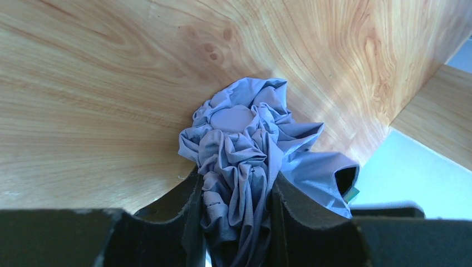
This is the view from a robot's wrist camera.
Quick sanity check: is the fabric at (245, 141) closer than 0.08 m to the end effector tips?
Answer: yep
